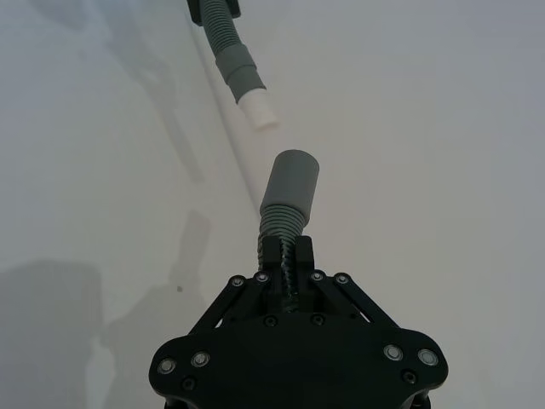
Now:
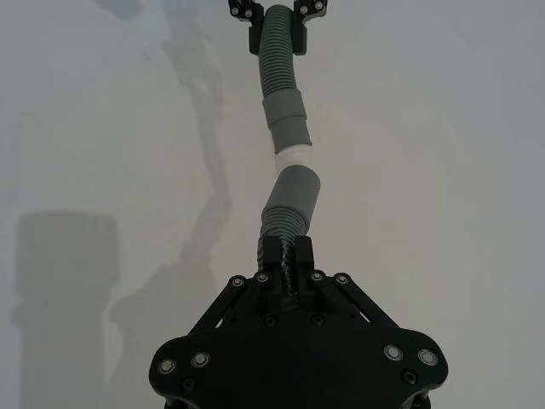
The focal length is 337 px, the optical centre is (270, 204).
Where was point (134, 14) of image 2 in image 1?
[43, 15]
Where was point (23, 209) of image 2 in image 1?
out of view
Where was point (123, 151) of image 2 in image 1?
[58, 145]
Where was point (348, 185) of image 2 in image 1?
[281, 147]
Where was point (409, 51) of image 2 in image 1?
[314, 20]
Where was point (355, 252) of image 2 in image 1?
hidden
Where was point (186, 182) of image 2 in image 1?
[127, 168]
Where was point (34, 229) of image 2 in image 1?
out of view
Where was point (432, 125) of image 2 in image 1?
[346, 83]
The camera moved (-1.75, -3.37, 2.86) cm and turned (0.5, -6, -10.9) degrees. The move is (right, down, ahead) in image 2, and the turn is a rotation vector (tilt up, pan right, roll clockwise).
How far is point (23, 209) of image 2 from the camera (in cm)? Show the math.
Match in image 1: out of view, so can't triangulate
Depth by eye ≈ 19.6 cm
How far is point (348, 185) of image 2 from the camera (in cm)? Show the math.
Match in image 1: (281, 147)
Lens distortion: small
Corrected for the turn = (281, 147) rotated by (-0.5, 6, 10.9) degrees = (327, 156)
Shift in y = 156 - 185 = -29 px
Pixels from centre = 156 - 204 = -48 px
Depth = (focal length · move down - pixels from centre · move ahead) / shift = (337 · (-3.37) - (-48) · 2.86) / (-29) = (-1135.69 - (-137.28)) / (-29) = -998.41 / (-29) = 34.4 cm
